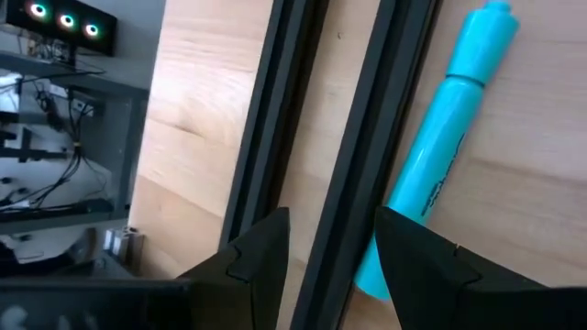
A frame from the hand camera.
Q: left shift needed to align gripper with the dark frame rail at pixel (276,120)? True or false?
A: true
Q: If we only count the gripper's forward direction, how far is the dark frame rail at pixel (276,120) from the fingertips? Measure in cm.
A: Roughly 5.2 cm.
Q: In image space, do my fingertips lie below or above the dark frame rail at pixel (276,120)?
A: Below.
